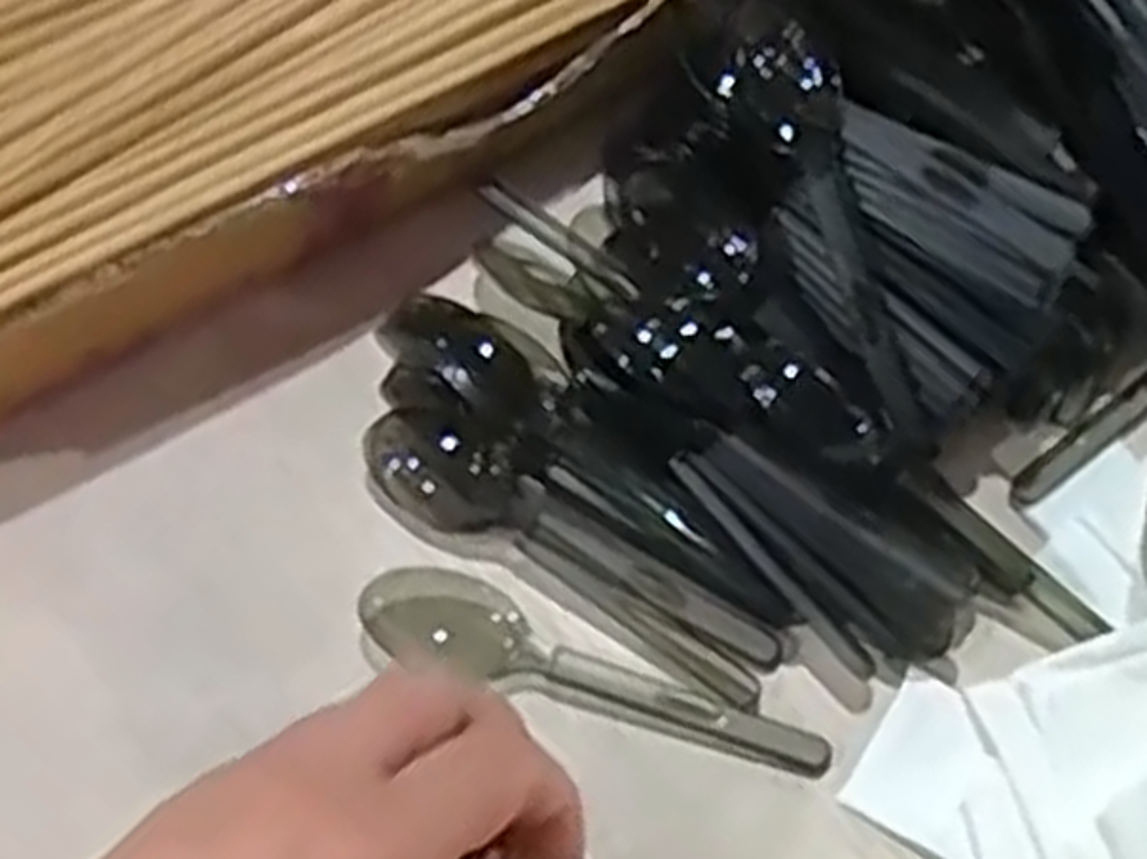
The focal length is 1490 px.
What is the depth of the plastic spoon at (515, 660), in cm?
40.2
